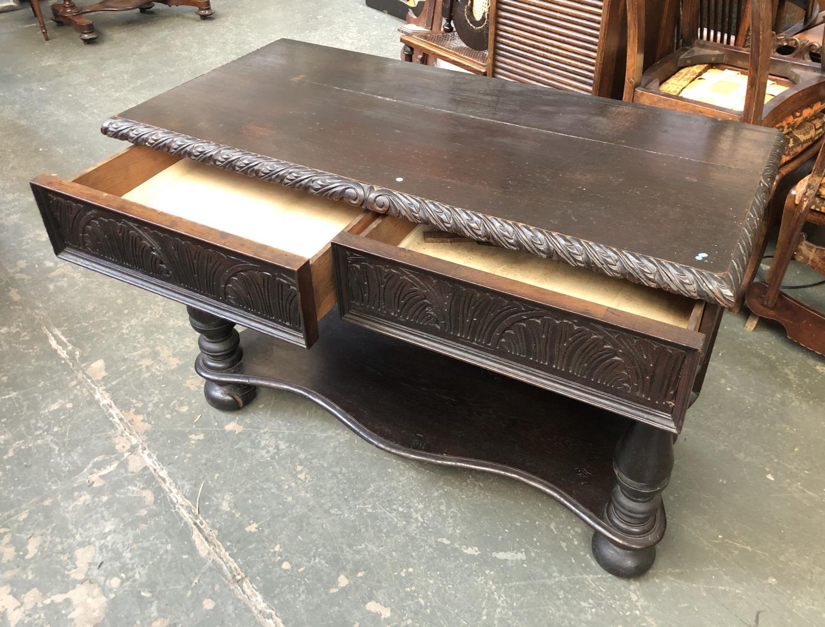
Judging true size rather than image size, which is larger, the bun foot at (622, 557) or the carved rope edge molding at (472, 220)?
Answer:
carved rope edge molding
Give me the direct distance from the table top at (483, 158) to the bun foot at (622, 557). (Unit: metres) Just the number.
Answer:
0.78
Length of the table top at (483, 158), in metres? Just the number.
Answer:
1.21
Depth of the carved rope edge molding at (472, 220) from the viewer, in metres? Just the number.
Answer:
1.75
